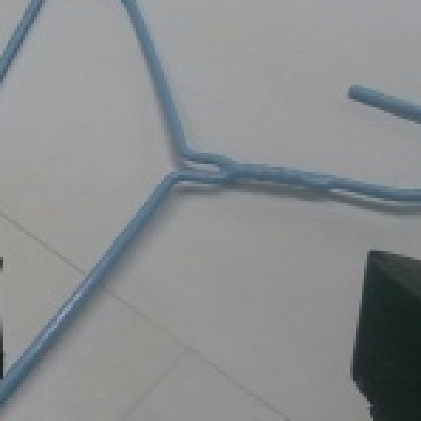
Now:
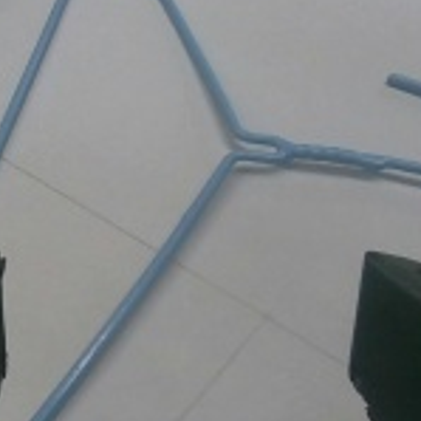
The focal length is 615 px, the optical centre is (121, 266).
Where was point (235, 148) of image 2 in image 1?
[181, 167]
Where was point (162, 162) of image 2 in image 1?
[106, 182]
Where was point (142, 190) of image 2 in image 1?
[82, 212]
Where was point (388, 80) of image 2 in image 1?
[349, 92]
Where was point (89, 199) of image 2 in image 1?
[29, 220]
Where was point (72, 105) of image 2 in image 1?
[26, 123]
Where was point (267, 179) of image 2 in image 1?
[209, 200]
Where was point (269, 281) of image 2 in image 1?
[197, 309]
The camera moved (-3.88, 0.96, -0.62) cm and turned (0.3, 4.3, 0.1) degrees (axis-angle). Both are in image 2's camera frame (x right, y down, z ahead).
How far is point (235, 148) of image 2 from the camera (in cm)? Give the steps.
Match in image 1: (181, 167)
Lens distortion: small
Corrected for the turn = (181, 167) rotated by (-0.3, -4.3, -0.1) degrees = (134, 171)
Parallax in x = 134 − 235 = -101 px
Pixels from centre = 134 − 121 = 13 px
Depth = (focal length × move right − pixels from centre × move ahead) ÷ parallax = (615 × (-3.88) − 13 × (-0.62)) ÷ (-101) = (-2386.2 − (-8.06)) ÷ (-101) = -2378.14 ÷ (-101) = 23.5 cm
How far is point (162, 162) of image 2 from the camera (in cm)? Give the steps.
Match in image 1: (106, 182)
Lens distortion: small
Corrected for the turn = (106, 182) rotated by (-0.3, -4.3, -0.1) degrees = (60, 185)
Parallax in x = 60 − 162 = -102 px
Pixels from centre = 60 − 121 = -61 px
Depth = (focal length × move right − pixels from centre × move ahead) ÷ parallax = (615 × (-3.88) − (-61) × (-0.62)) ÷ (-102) = (-2386.2 − 37.82) ÷ (-102) = -2424.02 ÷ (-102) = 23.8 cm
